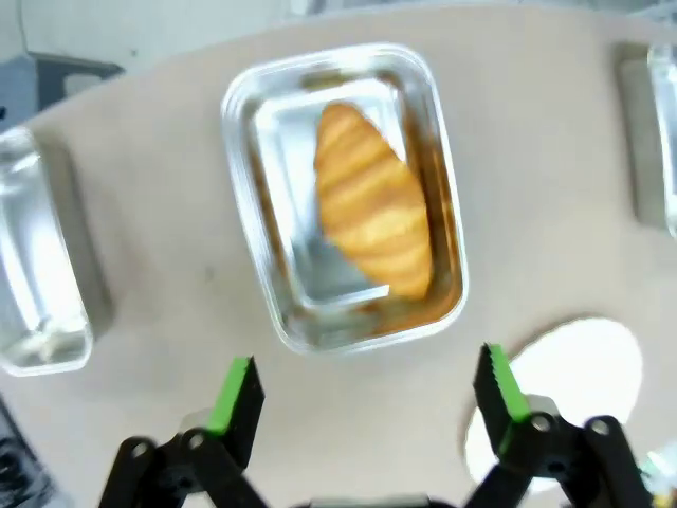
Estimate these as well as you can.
Input: Compute the norm of the vector from point 566,322 to point 324,429.
1. 24.6cm 2. 17.1cm
Output: 1
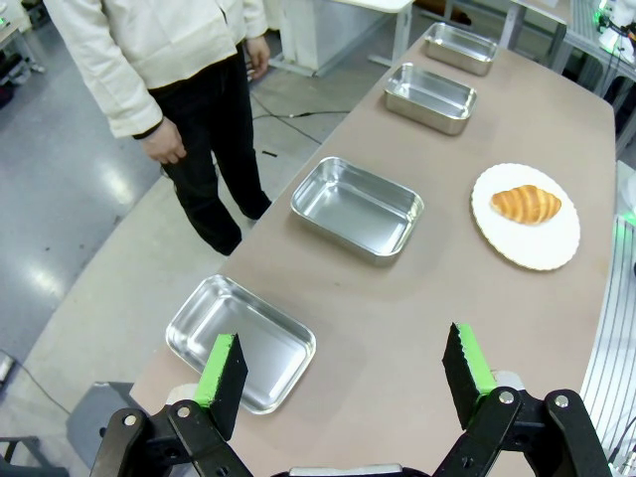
Input: Compute the norm of the vector from point 71,111 to point 183,201.
1. 209.7cm 2. 328.8cm
Output: 1
